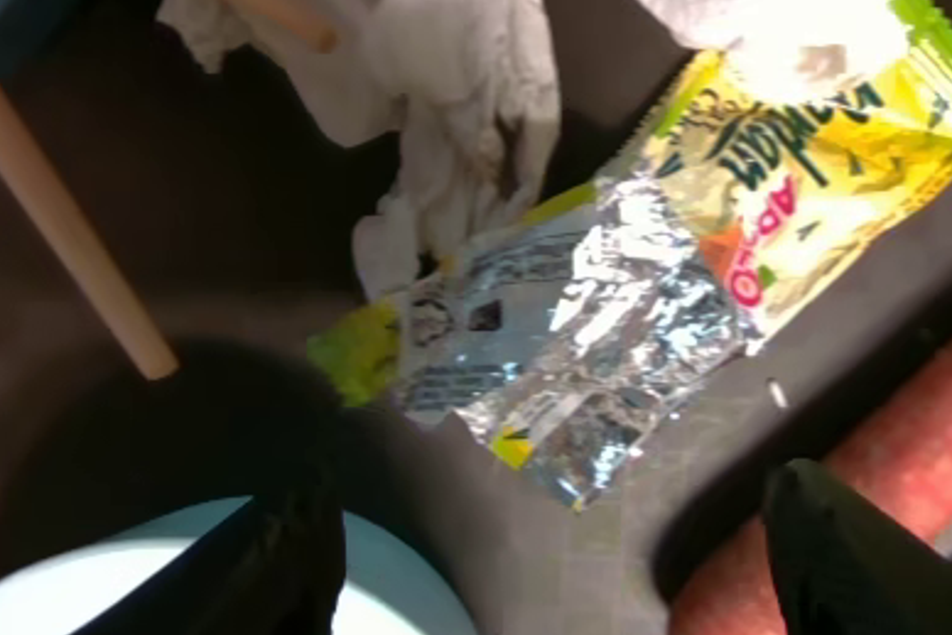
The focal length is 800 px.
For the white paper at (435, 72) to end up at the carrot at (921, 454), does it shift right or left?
right
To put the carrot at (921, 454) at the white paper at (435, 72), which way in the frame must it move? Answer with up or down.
up
